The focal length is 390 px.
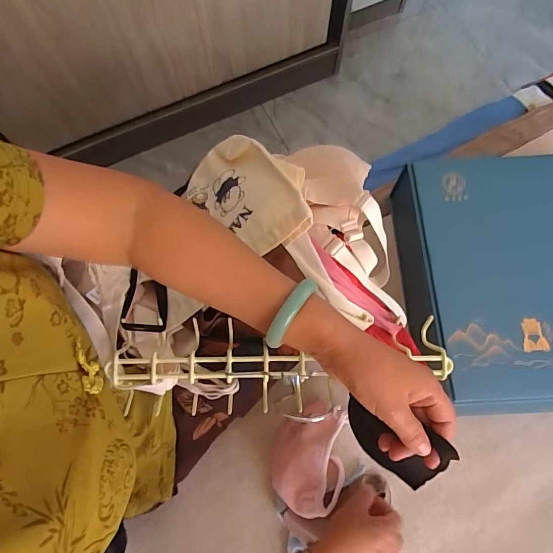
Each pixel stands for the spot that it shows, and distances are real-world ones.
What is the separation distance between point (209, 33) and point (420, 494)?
44.34 inches

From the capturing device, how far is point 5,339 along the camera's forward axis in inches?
9.58

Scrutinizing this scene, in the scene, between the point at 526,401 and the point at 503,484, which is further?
the point at 503,484

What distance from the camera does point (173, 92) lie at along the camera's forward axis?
3.592ft

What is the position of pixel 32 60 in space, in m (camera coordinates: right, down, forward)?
(-0.539, -0.478, 0.855)

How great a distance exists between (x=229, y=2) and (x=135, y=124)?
0.425 meters

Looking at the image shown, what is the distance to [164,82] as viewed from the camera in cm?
103.9

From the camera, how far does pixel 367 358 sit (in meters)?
0.297

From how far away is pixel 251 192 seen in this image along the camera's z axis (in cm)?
45.0

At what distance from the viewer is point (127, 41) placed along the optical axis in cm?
90.2

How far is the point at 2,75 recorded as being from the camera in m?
0.863

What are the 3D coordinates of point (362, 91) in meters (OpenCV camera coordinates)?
(0.313, -0.678, 1.415)

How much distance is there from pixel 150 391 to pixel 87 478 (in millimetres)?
185

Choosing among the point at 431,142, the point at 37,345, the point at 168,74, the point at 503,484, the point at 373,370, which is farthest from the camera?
the point at 168,74

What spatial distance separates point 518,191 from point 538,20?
147.0 centimetres

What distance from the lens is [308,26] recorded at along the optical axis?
119.2 centimetres

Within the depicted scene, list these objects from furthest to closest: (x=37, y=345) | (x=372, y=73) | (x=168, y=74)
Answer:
(x=372, y=73), (x=168, y=74), (x=37, y=345)

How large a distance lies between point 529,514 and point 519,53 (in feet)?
5.279

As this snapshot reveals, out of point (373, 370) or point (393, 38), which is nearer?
point (373, 370)

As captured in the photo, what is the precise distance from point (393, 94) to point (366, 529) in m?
1.440

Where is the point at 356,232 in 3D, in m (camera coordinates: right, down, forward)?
(0.089, -0.049, 0.431)

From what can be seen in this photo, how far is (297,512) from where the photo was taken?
49.4cm

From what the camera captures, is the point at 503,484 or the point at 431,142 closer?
the point at 503,484
